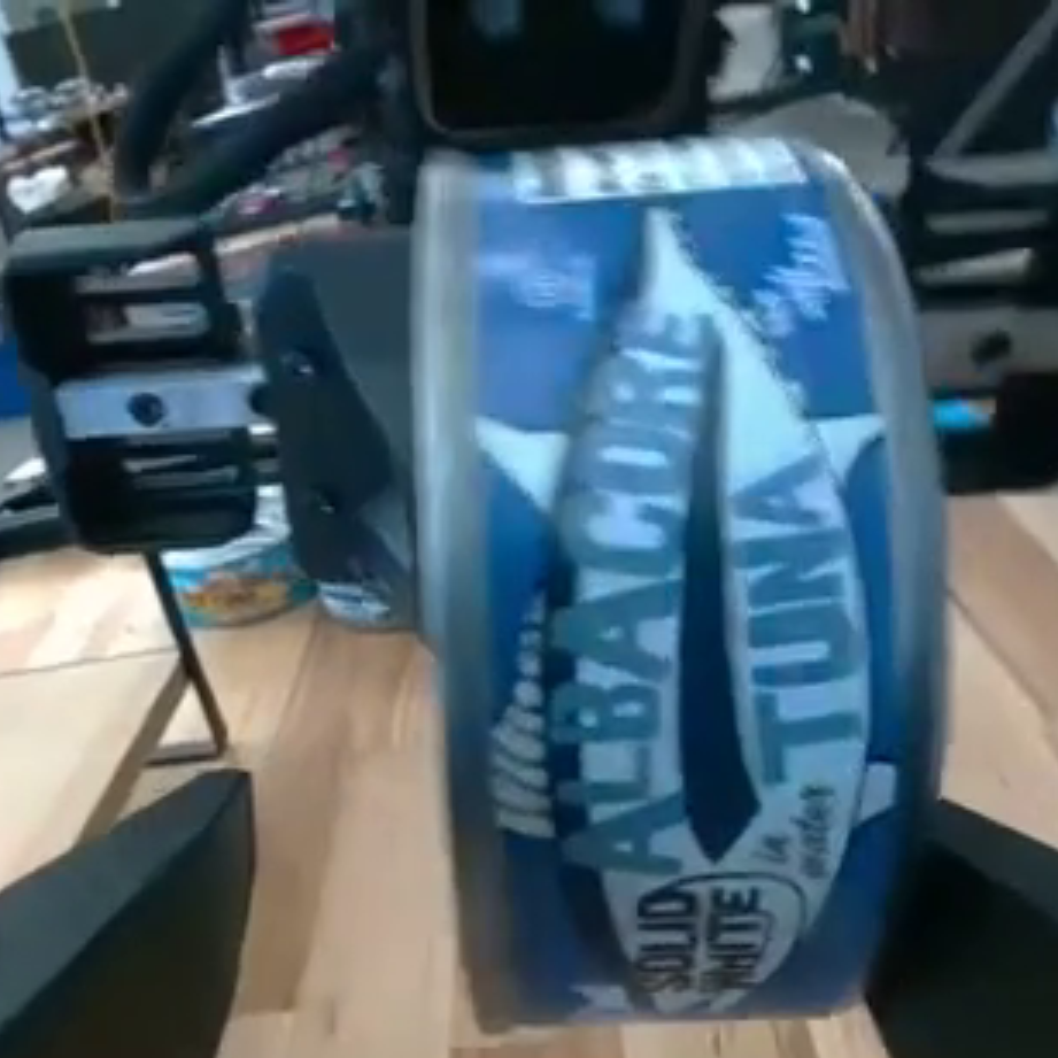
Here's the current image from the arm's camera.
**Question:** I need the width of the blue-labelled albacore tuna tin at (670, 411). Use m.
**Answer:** 0.033 metres.

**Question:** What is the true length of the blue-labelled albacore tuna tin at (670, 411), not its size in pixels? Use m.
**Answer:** 0.063 metres.

